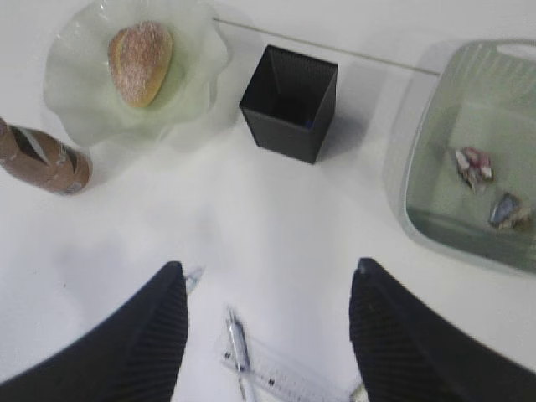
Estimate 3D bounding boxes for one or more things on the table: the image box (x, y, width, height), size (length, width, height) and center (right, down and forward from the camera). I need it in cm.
- black square container: [240, 45, 98, 118]; [7.8, 7.6, 10.5]; [2.7, -9.2, 42.7] cm

